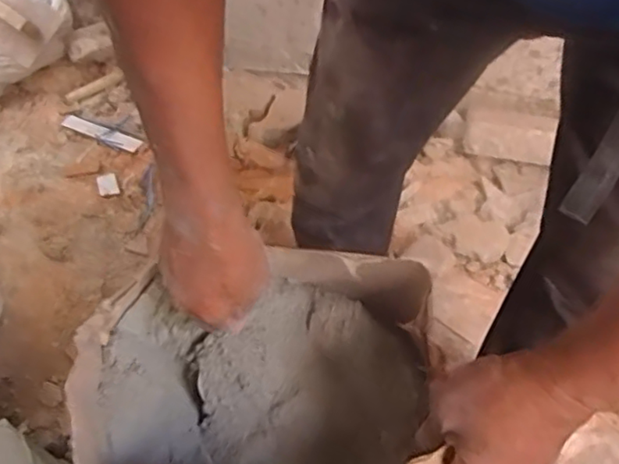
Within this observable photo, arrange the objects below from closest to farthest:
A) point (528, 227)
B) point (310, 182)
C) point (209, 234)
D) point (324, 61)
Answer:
point (209, 234) → point (324, 61) → point (310, 182) → point (528, 227)

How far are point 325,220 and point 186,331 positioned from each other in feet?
0.803

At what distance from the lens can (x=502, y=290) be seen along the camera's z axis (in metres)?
1.150

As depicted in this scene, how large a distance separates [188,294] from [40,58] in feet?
3.881

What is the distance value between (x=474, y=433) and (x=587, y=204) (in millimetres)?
244

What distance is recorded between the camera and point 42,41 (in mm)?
1386

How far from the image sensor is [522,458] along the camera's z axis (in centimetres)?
39.4

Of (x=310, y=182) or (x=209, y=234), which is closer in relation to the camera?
(x=209, y=234)

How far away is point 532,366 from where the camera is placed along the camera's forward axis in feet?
1.262

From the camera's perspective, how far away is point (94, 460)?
1.432 ft

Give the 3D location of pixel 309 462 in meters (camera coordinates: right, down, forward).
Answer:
(-0.002, 0.186, 0.513)

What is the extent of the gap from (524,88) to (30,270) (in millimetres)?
1093

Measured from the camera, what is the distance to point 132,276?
43.29 inches

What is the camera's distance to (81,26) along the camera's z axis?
56.77 inches

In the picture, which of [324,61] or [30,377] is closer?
[324,61]

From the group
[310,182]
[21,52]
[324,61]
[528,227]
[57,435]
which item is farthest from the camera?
[21,52]

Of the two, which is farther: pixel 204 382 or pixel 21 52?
pixel 21 52

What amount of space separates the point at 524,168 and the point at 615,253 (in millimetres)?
742

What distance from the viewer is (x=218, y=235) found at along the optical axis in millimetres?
434

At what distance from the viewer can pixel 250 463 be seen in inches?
20.23

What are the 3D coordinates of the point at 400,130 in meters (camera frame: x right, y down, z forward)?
(0.090, -0.103, 0.630)

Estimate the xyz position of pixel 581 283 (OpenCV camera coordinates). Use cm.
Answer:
(25.5, 4.7, 62.6)

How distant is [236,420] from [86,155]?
38.17 inches
